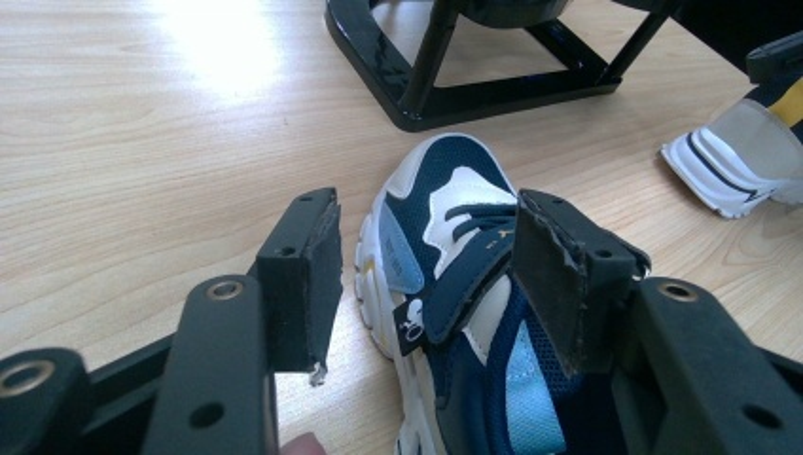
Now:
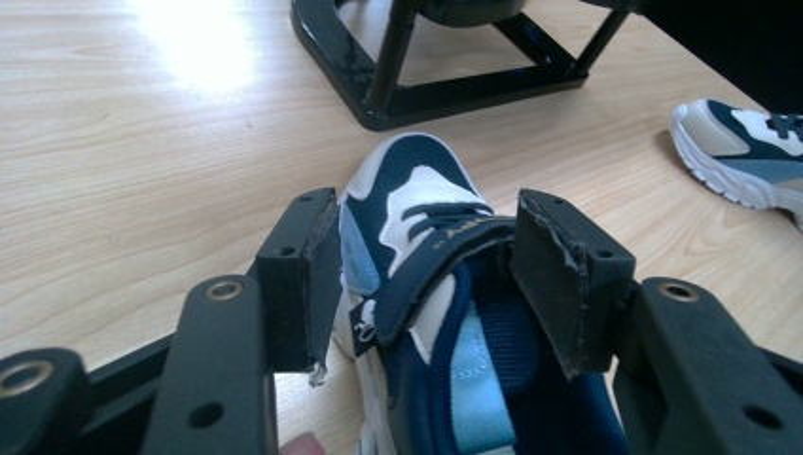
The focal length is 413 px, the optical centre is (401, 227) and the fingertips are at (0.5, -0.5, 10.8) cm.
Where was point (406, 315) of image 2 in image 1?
[459, 315]
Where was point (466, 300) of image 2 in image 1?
[524, 300]
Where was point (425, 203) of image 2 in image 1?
[467, 204]
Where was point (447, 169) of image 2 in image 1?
[488, 171]
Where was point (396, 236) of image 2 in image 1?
[441, 235]
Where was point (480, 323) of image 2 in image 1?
[526, 324]
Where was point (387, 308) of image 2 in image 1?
[436, 307]
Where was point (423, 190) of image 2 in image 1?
[464, 191]
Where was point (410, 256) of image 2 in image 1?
[458, 256]
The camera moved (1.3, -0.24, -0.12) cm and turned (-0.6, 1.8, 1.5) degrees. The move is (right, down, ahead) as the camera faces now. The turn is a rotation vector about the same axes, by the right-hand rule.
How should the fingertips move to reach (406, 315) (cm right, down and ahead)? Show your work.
In image 1: (459, 315)
Lens distortion: small
Corrected for the turn = (459, 315) rotated by (0.6, -1.8, -1.5) degrees = (448, 309)
Disparity in x = 448 − 406 = 42 px
Pixels from centre = 448 − 401 = 47 px
Depth = (focal length × move right − pixels from centre × move ahead) / disparity = (413 × 1.3 − 47 × (-0.12)) / 42 = (536.9 − (-5.64)) / 42 = 542.54 / 42 = 12.9 cm
Right of the camera = (x − centre x) × depth / focal length = (406 − 401) × 12.9 / 413 = 0.2 cm
Down from the camera = (y − centre y) × depth / focal length = (315 − 227) × 12.9 / 413 = 2.7 cm
Offset = (right, down, depth) − fingertips = (0.2, 2.7, 12.9) − (0.5, -0.5, 10.8) = (-0.3, 3.2, 2.1) cm
Would the fingertips close on that exact spot? no
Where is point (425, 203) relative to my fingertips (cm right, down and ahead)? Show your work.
In image 1: (467, 204)
Lens distortion: small
Corrected for the turn = (467, 204) rotated by (0.6, -1.8, -1.5) degrees = (453, 198)
Disparity in x = 453 − 425 = 28 px
Pixels from centre = 453 − 401 = 52 px
Depth = (focal length × move right − pixels from centre × move ahead) / disparity = (413 × 1.3 − 52 × (-0.12)) / 28 = (536.9 − (-6.24)) / 28 = 543.14 / 28 = 19.4 cm
Right of the camera = (x − centre x) × depth / focal length = (425 − 401) × 19.4 / 413 = 1.1 cm
Down from the camera = (y − centre y) × depth / focal length = (203 − 227) × 19.4 / 413 = -1.1 cm
Offset = (right, down, depth) − fingertips = (1.1, -1.1, 19.4) − (0.5, -0.5, 10.8) = (0.6, -0.6, 8.6) cm
Would the fingertips close on that exact spot? no
